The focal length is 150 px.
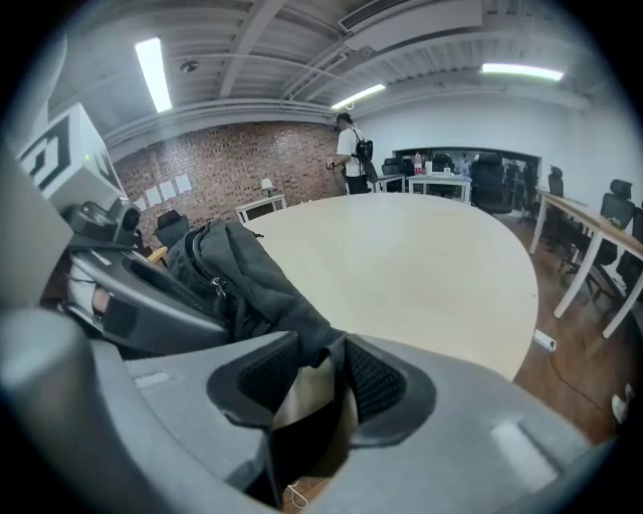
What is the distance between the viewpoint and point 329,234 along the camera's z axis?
13.67 inches

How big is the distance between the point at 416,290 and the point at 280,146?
3736 millimetres

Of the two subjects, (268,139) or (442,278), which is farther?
(268,139)

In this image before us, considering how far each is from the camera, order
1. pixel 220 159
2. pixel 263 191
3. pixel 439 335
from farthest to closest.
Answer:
pixel 263 191 > pixel 220 159 > pixel 439 335

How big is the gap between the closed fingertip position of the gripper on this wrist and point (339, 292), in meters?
0.072

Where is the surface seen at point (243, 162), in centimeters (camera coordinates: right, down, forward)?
(-152.4, -185.6, 240.1)

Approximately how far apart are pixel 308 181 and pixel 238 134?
1870 mm

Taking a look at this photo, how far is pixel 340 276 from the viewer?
7.87 inches

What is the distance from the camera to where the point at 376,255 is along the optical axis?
0.228m

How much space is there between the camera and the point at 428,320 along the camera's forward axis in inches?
4.45

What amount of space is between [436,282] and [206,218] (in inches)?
125.35

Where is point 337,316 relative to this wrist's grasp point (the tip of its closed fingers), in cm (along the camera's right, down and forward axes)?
(2.0, 0.3, 3.5)

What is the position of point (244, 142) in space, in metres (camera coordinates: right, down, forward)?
(-1.509, -2.244, 2.273)

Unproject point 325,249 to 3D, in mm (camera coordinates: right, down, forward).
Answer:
(2, -18, 281)

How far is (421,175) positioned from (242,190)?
3008 mm

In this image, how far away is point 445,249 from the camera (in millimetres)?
199

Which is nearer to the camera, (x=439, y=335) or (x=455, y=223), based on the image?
(x=439, y=335)

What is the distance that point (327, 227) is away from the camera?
1.297 ft

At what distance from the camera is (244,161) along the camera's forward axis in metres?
2.407

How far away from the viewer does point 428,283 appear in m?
0.151

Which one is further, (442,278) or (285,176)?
(285,176)

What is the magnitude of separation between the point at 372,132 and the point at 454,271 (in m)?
4.881

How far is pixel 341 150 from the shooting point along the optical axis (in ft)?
5.069

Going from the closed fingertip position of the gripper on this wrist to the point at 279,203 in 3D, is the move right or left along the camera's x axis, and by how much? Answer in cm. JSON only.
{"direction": "left", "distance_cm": 95.7}

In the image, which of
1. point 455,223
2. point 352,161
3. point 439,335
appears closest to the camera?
point 439,335

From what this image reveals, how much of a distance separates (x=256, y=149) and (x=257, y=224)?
290.9cm
